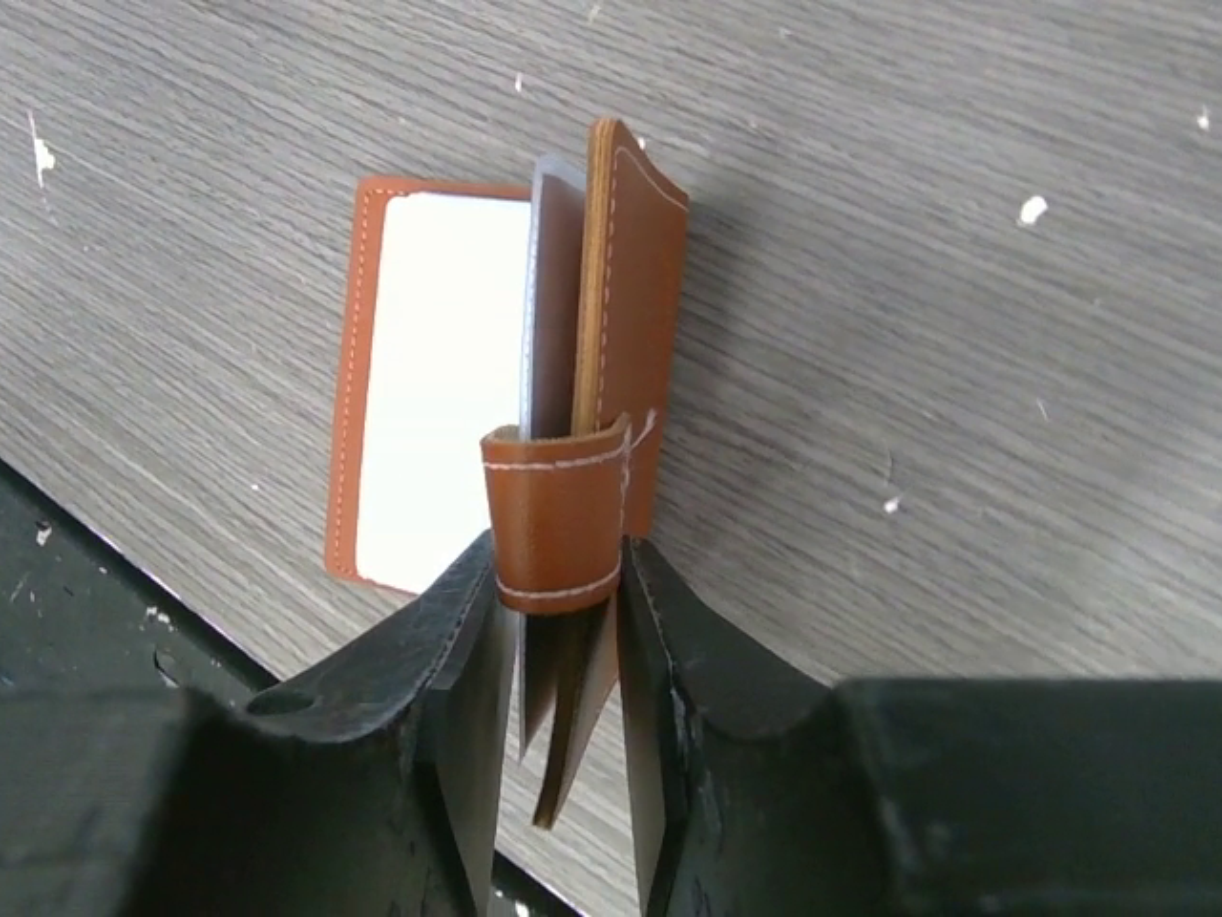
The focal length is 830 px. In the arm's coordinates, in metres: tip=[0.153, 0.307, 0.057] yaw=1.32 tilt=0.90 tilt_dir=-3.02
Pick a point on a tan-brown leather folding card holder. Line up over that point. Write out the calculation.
Tan-brown leather folding card holder: pixel (556, 478)
Spot straight below the gripper: (644, 524)
Error right in the image ≈ 0.013 m (measured in the arm's xy plane; from this camera angle, the point appears left of the landing spot)
Error up in the image ≈ 0.016 m
Image right, in the arm's axes = (cos(yaw), sin(yaw)) = (cos(1.32), sin(1.32)) = (0.248, 0.969)
Image up, in the arm's axes = (-sin(yaw), cos(yaw)) = (-0.969, 0.248)
Move = error right · image right + error up · image up = 0.013 · (0.248, 0.969) + 0.016 · (-0.969, 0.248) = (-0.012, 0.017) m
Goal = tip + move = (0.153, 0.307) + (-0.012, 0.017) = (0.141, 0.324) m
Length of the move = √((-0.012)² + 0.017²) = 0.021 m
Lined up before the move (within 0.02 m)? 0.021 ≥ 0.02, so no
